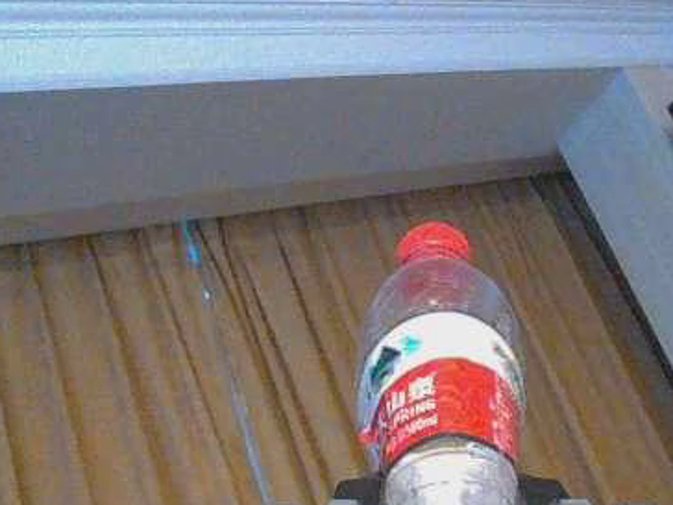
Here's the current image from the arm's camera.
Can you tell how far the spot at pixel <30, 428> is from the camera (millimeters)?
About 2101 mm.
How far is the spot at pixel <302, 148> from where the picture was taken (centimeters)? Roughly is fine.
About 231 cm.
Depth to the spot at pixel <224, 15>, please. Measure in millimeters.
About 1980 mm.
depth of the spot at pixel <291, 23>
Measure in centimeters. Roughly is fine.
About 205 cm.
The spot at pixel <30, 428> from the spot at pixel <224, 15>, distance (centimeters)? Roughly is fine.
About 125 cm.
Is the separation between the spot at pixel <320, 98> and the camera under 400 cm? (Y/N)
Y.
